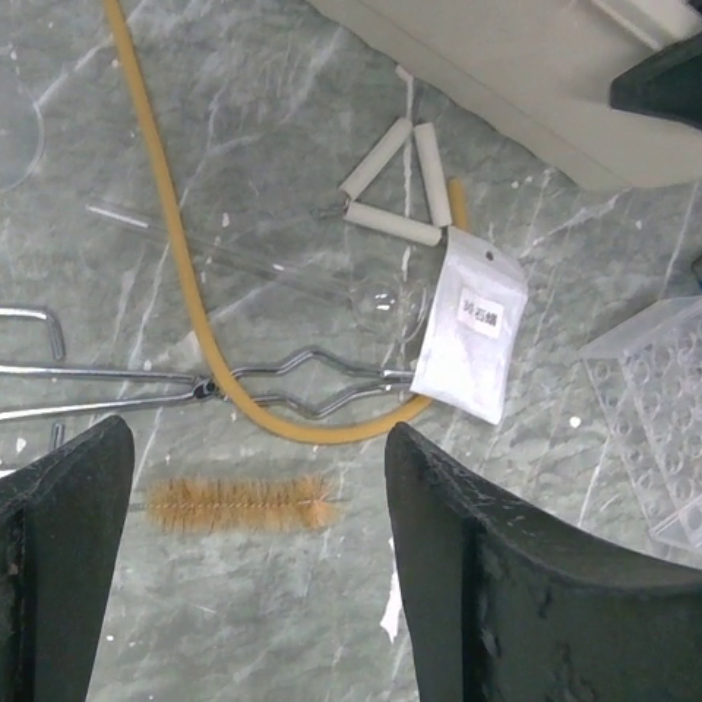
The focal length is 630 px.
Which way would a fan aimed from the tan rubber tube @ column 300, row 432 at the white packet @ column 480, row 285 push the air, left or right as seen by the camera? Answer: right
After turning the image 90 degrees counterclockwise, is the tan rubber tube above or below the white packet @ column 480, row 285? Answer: below
